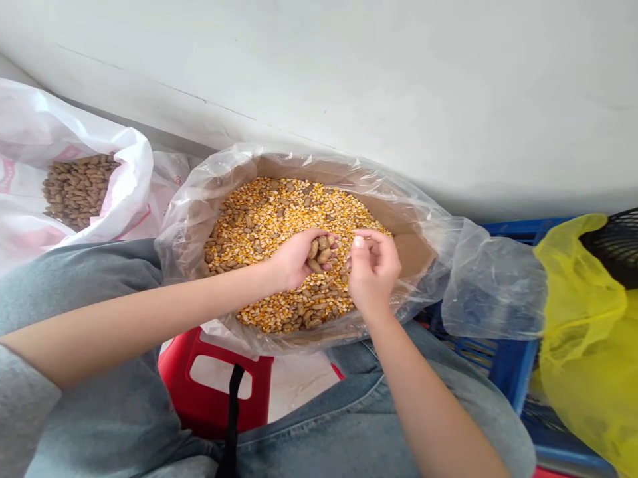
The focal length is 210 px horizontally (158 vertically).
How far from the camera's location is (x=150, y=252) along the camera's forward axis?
0.977ft

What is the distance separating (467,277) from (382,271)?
9.18 inches

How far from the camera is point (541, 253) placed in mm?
375

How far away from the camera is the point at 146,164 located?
0.284 meters

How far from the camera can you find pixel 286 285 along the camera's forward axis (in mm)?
213

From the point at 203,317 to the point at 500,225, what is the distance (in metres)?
0.570

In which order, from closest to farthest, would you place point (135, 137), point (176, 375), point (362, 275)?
point (362, 275), point (135, 137), point (176, 375)

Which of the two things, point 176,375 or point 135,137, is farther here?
point 176,375

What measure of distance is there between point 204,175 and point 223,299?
269 millimetres

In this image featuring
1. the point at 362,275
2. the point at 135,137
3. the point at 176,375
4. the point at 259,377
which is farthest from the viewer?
the point at 259,377

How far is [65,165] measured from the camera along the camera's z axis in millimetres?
399

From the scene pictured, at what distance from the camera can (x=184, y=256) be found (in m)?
0.304

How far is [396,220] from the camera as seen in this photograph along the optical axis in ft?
1.693

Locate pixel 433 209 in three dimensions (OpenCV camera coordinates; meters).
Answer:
(0.207, -0.074, 0.450)

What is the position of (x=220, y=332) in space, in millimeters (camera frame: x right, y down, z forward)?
(-182, 229, 358)

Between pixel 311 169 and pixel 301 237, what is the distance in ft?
0.807

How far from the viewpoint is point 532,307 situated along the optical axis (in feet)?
1.253

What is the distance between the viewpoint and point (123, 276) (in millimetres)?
179

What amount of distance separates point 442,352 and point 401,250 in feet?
0.922

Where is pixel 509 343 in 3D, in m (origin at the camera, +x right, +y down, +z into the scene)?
(0.286, 0.215, 0.399)

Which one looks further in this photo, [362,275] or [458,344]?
[458,344]

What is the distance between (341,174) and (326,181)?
0.200 ft
